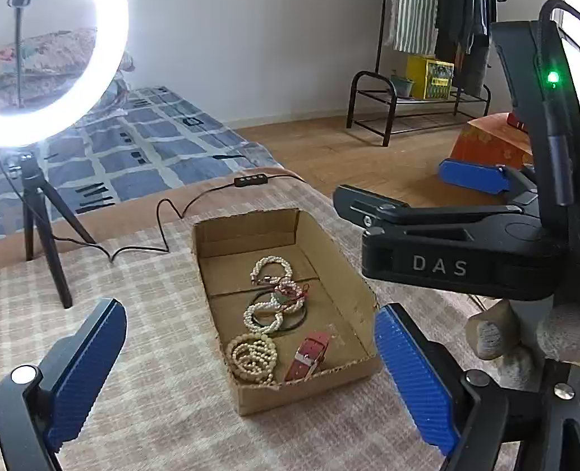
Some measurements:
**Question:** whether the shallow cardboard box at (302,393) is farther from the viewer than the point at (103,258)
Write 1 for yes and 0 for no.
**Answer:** 0

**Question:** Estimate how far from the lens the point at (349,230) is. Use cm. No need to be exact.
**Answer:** 57

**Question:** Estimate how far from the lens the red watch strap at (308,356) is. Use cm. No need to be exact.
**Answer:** 31

